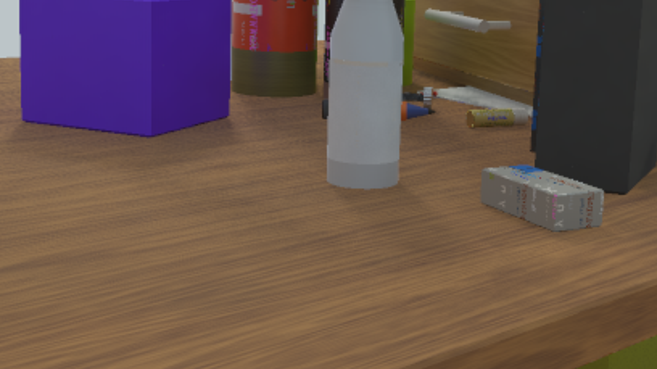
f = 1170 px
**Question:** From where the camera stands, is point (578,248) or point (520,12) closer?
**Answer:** point (578,248)

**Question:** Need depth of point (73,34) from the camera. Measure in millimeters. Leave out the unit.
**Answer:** 845

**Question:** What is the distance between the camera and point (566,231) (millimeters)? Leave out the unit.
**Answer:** 613

